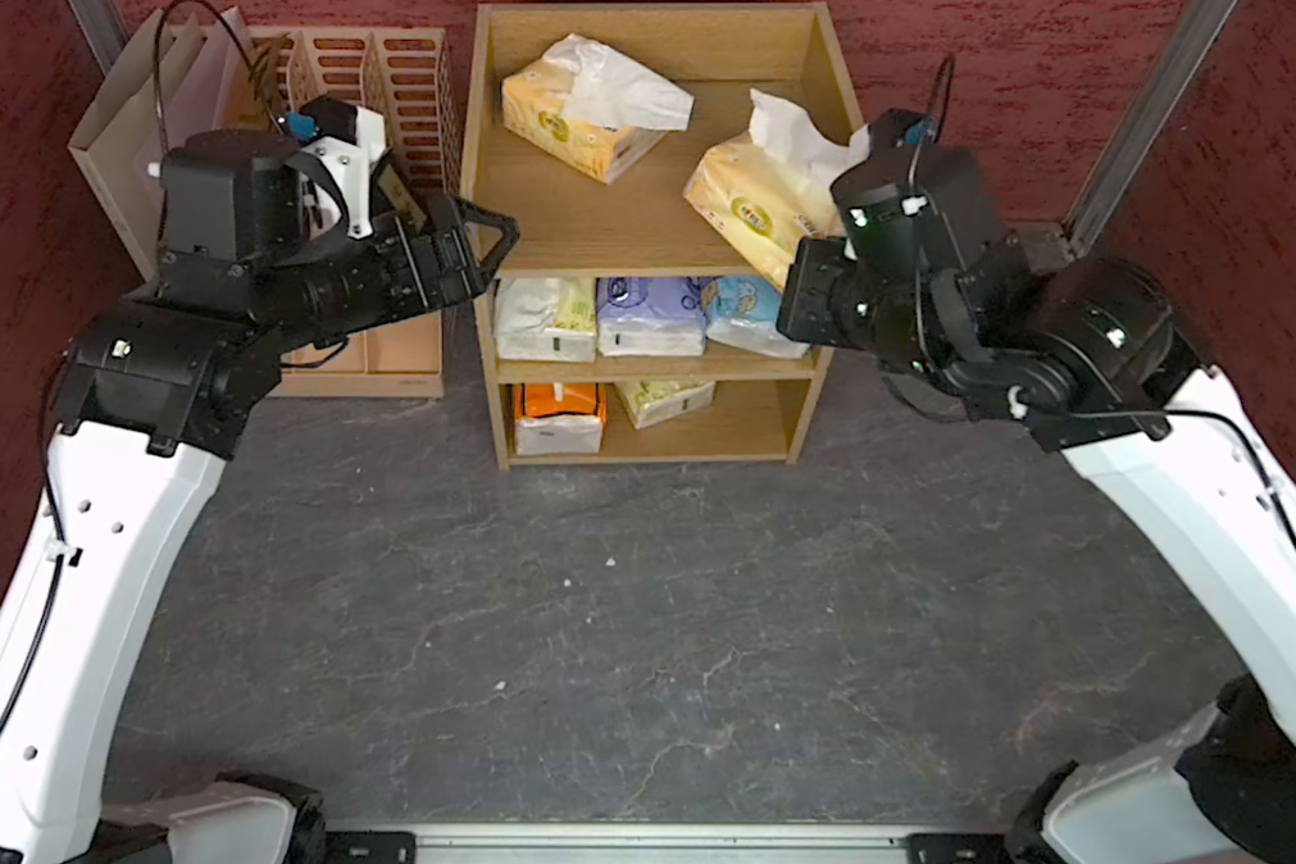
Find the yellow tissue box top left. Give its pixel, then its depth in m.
(582, 107), 0.801 m
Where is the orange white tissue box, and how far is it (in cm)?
(554, 421), 94.5 cm
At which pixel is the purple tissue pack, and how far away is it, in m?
(635, 317), 0.854 m
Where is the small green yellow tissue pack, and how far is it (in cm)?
(646, 401), 98.1 cm
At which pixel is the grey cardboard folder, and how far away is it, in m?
(169, 96), 0.924 m
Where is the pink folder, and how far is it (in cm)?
(195, 57), 96.4 cm
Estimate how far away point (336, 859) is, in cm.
76.0
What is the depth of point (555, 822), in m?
0.79
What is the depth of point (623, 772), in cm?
81.5
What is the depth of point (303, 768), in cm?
82.2
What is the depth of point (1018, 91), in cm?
111.7
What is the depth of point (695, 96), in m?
0.78
